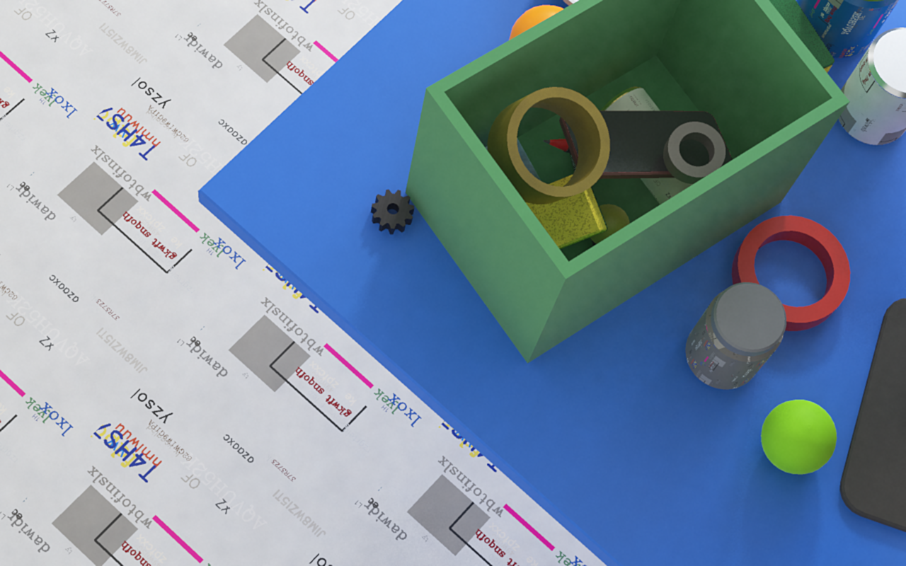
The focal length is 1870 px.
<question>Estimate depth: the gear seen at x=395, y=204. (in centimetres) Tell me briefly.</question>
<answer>Somewhere near 174 centimeters.</answer>
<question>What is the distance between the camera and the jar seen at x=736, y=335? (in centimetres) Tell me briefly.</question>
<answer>I'd estimate 162 centimeters.</answer>
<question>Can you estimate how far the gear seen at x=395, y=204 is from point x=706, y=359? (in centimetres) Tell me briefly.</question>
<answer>Approximately 32 centimeters.</answer>
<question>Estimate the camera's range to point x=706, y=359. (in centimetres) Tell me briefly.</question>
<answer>Around 167 centimeters.</answer>
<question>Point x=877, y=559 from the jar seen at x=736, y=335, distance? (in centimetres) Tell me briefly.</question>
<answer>Around 25 centimeters, point to point.</answer>
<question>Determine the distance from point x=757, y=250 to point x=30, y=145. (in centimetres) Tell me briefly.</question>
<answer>~107 centimeters</answer>
